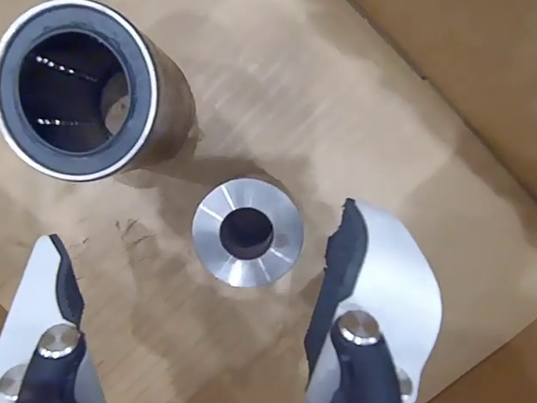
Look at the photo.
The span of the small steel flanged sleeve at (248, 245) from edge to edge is 4 centimeters.
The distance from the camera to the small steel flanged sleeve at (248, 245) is 15 centimeters.
